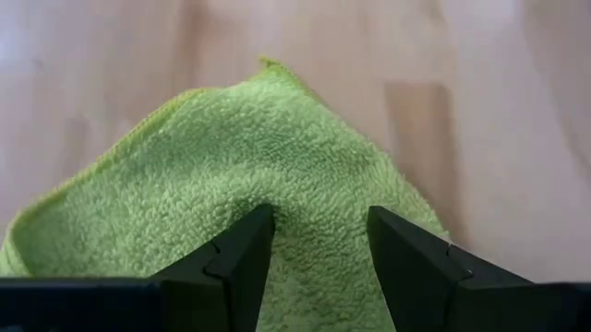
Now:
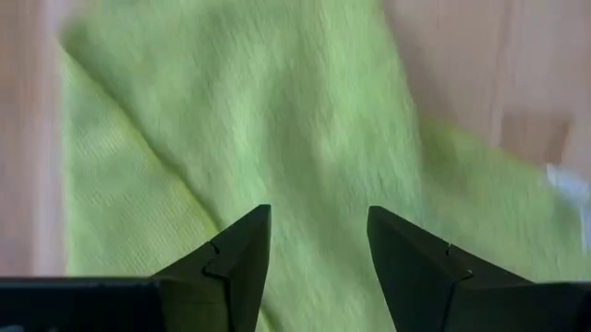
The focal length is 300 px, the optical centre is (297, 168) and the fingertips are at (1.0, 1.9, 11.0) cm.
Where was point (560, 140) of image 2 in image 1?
[443, 102]
